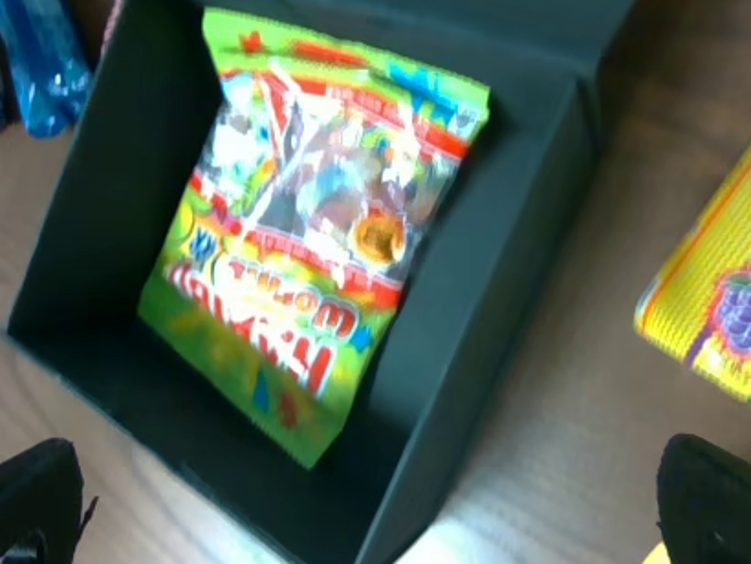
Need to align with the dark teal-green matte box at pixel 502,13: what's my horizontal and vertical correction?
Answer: right 43 mm, up 66 mm
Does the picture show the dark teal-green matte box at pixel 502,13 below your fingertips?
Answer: no
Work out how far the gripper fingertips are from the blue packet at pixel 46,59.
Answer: approx. 347 mm
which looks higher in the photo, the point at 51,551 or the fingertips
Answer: the fingertips
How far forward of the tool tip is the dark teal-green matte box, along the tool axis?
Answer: approx. 129 mm
